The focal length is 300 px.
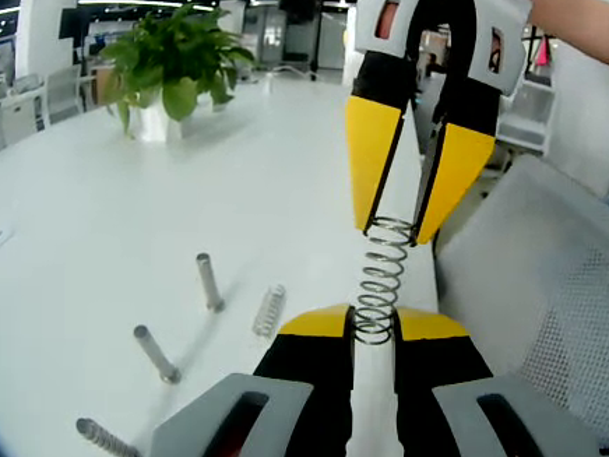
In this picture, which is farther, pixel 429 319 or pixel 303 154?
pixel 303 154

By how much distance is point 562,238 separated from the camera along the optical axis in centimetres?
17.5

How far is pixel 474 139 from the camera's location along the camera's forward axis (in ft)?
0.303

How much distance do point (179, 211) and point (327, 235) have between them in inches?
7.98

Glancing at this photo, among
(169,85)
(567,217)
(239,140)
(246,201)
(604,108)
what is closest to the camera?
(567,217)

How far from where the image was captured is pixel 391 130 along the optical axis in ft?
0.321

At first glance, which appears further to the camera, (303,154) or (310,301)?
(303,154)

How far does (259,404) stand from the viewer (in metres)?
0.066

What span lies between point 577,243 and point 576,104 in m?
2.135

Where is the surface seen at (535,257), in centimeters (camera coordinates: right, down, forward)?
(19.3, 3.4, 19.7)

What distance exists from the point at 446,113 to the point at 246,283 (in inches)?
9.46

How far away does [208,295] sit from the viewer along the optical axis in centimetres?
24.4

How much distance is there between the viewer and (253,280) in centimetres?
28.9

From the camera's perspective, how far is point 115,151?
0.547 m

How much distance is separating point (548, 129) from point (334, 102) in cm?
171.0

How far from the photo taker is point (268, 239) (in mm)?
346

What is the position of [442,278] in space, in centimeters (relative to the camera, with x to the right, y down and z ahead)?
(14.8, 6.0, 30.0)

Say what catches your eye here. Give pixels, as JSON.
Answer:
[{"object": "spring", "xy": [382, 273]}]
